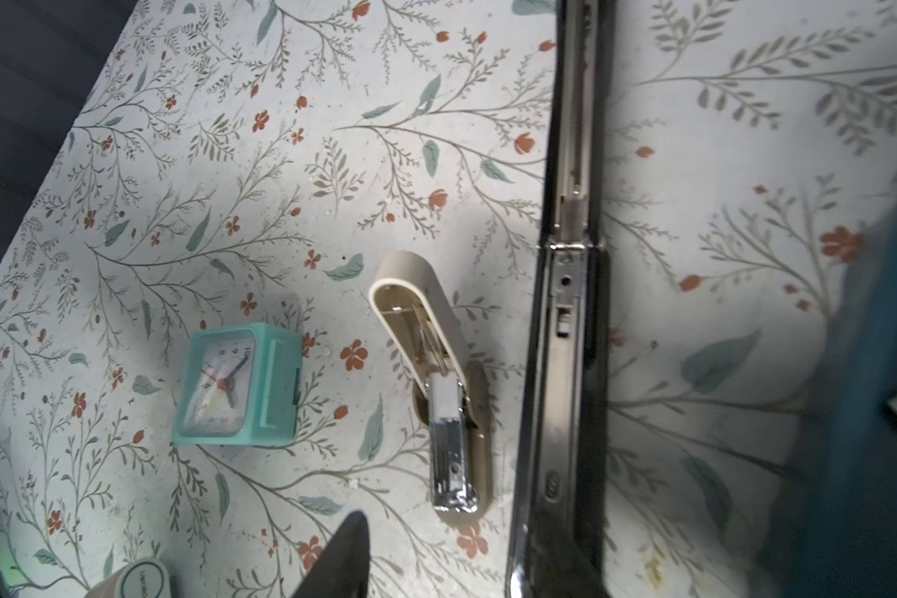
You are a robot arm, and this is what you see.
Between the teal clock at 239,388 and the small beige stapler at 433,357, which would min() with key set to pixel x return, the small beige stapler at 433,357 or the teal clock at 239,388?
1) the small beige stapler
2) the teal clock
Answer: 2
Asked which side of the teal clock at 239,388 the small beige stapler at 433,357 is on, which answer would be the truth, left or right?
1) left
2) right
Answer: 2
